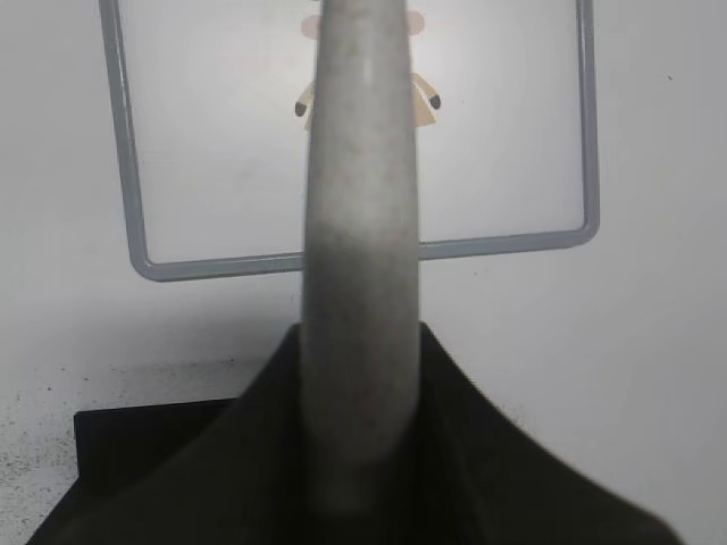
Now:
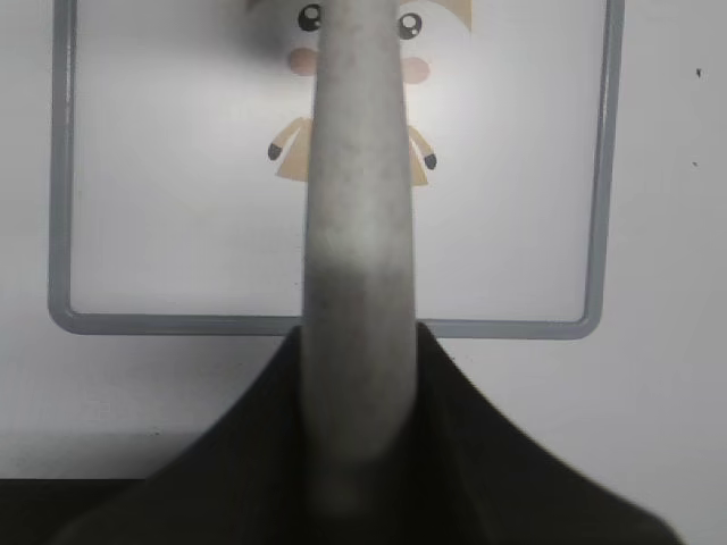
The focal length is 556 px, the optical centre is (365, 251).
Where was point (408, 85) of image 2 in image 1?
[411, 37]
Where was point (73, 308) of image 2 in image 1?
[150, 259]
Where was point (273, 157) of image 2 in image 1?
[299, 114]
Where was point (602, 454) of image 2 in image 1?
[611, 343]
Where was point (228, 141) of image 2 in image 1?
[261, 105]
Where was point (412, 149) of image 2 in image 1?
[418, 93]
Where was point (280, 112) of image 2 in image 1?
[301, 75]
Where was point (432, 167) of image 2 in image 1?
[437, 107]
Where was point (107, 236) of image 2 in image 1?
[170, 197]
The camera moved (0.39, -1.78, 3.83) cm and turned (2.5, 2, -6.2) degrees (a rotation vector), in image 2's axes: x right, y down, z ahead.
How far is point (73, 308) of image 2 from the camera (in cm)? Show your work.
Same point in image 1: (150, 259)
Lens distortion: small
With the camera's turn undone = (150, 259) rotated by (-2.5, -2, 6.2) degrees = (126, 259)
Disparity in x = 126 − 73 = 53 px
Pixels from centre = 126 − 365 = -239 px
Depth = (focal length × move right − pixels from centre × move ahead) / disparity = (556 × 0.39 − (-239) × 3.83) / 53 = (216.84 − (-915.37)) / 53 = 1132.21 / 53 = 21.4 cm
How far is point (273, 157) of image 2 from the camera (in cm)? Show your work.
Same point in image 1: (299, 114)
Lens distortion: small
With the camera's turn undone = (299, 114) rotated by (-2.5, -2, 6.2) degrees = (294, 132)
Disparity in y = 132 − 157 = -25 px
Pixels from centre = 132 − 251 = -119 px
Depth = (focal length × move down − pixels from centre × move ahead) / disparity = (556 × (-1.78) − (-119) × 3.83) / (-25) = (-989.68 − (-455.77)) / (-25) = -533.91 / (-25) = 21.4 cm
